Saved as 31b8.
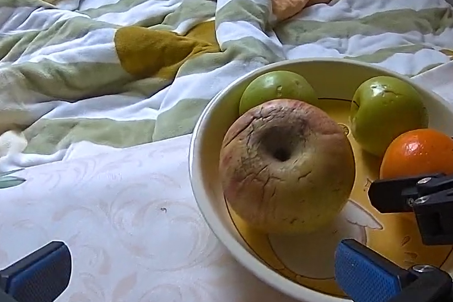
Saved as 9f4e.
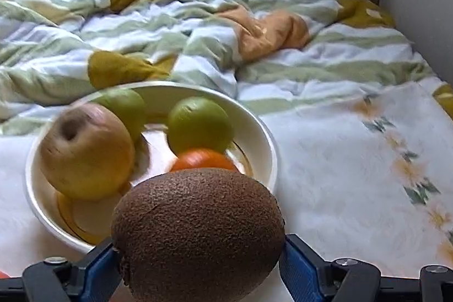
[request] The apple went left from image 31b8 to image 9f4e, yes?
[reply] yes
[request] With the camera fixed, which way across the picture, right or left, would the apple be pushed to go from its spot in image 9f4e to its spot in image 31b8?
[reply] right
